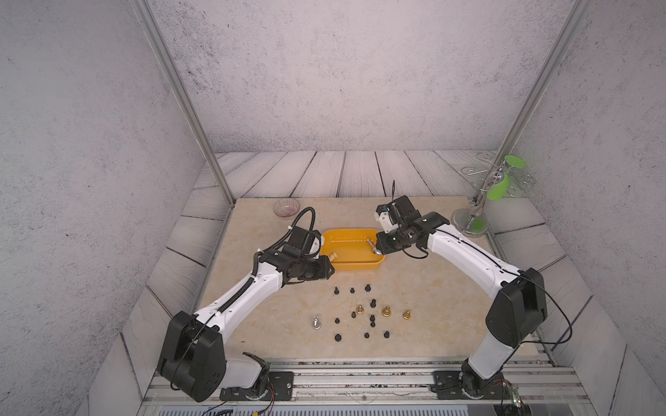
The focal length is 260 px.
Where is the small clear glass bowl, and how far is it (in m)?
(286, 208), 1.183 m
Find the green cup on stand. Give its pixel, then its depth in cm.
(495, 193), 101.4 cm
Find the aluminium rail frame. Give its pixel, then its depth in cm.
(531, 387), 75.7 cm
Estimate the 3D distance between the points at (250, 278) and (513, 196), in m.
0.833
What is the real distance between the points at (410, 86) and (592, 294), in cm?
81.3
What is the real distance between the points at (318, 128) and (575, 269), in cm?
94.8
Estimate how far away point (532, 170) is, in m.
0.928
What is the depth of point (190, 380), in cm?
41.4
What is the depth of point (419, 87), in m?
0.892
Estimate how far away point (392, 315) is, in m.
0.883
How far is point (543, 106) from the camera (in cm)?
87.4
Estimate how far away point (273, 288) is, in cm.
56.3
